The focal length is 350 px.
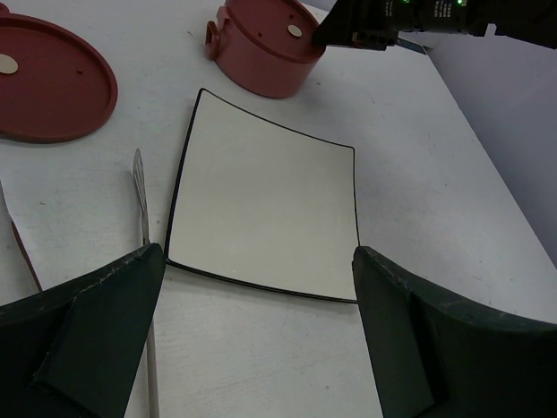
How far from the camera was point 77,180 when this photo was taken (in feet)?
1.011

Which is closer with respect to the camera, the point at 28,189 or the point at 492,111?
the point at 28,189

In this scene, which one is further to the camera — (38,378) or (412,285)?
(412,285)

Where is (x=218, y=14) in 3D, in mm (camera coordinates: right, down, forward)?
(-75, -242, 437)

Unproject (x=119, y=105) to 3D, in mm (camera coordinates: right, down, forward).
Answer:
(-168, -110, 367)

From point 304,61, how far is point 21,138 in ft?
1.050

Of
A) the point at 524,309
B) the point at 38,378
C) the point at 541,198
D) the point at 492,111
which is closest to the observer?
the point at 38,378

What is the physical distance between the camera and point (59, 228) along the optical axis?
0.282 meters

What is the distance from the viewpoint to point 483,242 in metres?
0.556

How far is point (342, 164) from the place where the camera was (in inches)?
17.99

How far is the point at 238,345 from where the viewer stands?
30.5 centimetres

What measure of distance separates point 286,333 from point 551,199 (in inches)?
24.49

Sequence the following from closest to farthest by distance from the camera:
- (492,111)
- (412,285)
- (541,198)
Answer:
(412,285), (541,198), (492,111)

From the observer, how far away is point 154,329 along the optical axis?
279 millimetres

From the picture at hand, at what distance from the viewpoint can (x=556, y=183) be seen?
26.04 inches

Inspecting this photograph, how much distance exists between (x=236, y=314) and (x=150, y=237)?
0.343 feet

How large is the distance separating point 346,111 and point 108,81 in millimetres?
343

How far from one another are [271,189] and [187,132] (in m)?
0.114

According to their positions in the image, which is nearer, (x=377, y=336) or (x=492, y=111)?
(x=377, y=336)

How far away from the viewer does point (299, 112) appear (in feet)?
1.640

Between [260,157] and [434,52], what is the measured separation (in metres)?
0.693

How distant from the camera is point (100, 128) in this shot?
1.129 feet

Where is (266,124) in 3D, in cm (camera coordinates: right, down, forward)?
(-1.5, -10.3, 43.1)
